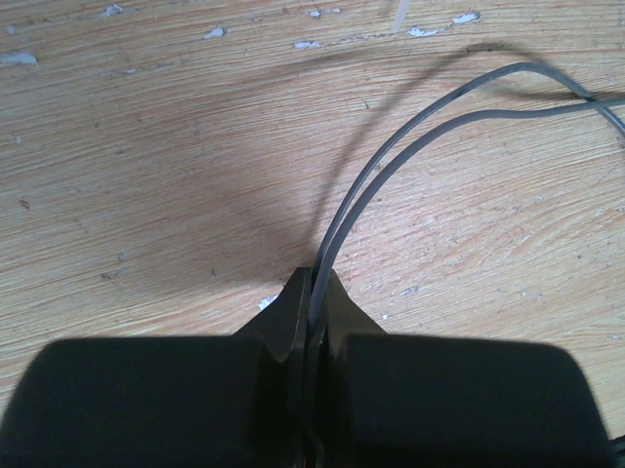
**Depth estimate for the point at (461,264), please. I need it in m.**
About 0.170 m from the camera.

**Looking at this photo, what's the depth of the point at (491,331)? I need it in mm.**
Roughly 195 mm.

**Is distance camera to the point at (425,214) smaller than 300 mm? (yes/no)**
yes

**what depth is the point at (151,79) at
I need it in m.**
0.111 m or so.

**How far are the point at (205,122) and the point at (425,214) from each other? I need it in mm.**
They're about 90 mm apart.

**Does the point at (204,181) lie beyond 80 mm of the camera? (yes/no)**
yes

